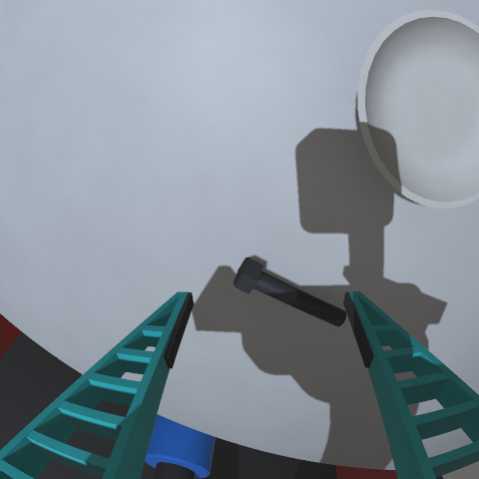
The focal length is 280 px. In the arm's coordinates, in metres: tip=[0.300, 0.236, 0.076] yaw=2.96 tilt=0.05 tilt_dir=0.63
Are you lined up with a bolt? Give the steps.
Bolt: pixel (285, 292)
Spot straight below the gripper: (271, 244)
Error right in the picture ≈ 0.008 m
Error up in the picture ≈ -0.020 m
Picture right, in the arm's axes = (cos(yaw), sin(yaw)) = (cos(2.96), sin(2.96)) = (-0.984, 0.181)
Picture up, in the arm's axes = (-sin(yaw), cos(yaw)) = (-0.181, -0.984)
Move = error right × picture right + error up × picture up = 0.008 × (-0.984, 0.181) + (-0.020) × (-0.181, -0.984) = (-0.004, 0.021) m
Goal = tip + move = (0.300, 0.236) + (-0.004, 0.021) = (0.296, 0.257) m
Length of the move = √((-0.004)² + 0.021²) = 0.021 m
Lined up (within 0.02 m)? 0.021 ≥ 0.02, so no
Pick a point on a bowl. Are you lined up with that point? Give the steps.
Bowl: pixel (438, 109)
Spot straight below the gripper: (271, 244)
Error right in the picture ≈ 0.075 m
Error up in the picture ≈ 0.070 m
Picture right, in the arm's axes = (cos(yaw), sin(yaw)) = (cos(2.96), sin(2.96)) = (-0.984, 0.181)
Picture up, in the arm's axes = (-sin(yaw), cos(yaw)) = (-0.181, -0.984)
Move = error right × picture right + error up × picture up = 0.075 × (-0.984, 0.181) + 0.070 × (-0.181, -0.984) = (-0.086, -0.055) m
Goal = tip + move = (0.300, 0.236) + (-0.086, -0.055) = (0.214, 0.181) m
Length of the move = √((-0.086)² + (-0.055)²) = 0.102 m
Lined up (within 0.02 m)? 0.102 ≥ 0.02, so no
